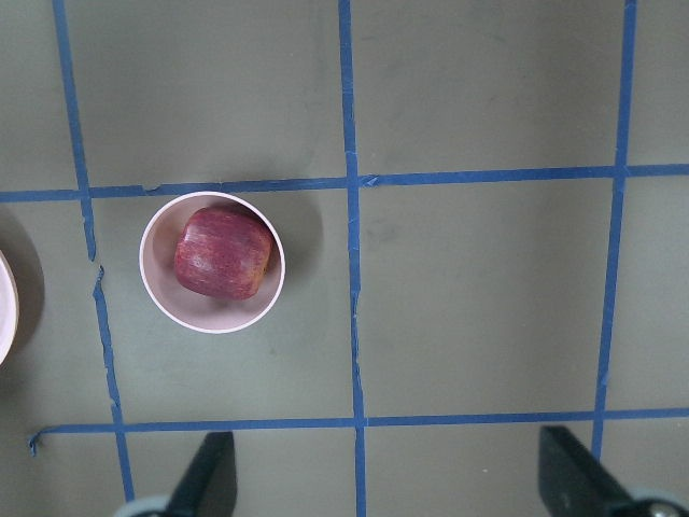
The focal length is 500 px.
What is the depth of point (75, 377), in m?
0.49
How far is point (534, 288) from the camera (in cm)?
46.1
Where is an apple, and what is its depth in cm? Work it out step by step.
Pixel: (226, 242)
Opposite edges: (179, 239), (267, 262)
Size in the image = √((267 − 179)² + (262 − 239)²) = 91 px
Actual size ≈ 7.3 cm
Depth = focal length × actual size / size in the image = 500 × 7.3 / 91 = 40.1 cm
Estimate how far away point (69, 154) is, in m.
0.45
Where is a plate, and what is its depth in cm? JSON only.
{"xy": [8, 288], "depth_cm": 44.5}
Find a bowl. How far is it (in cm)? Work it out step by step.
Pixel: (201, 312)
Opposite edges: (139, 262), (284, 262)
Size in the image = 284 − 139 = 145 px
Actual size ≈ 11.8 cm
Depth = focal length × actual size / size in the image = 500 × 11.8 / 145 = 40.7 cm
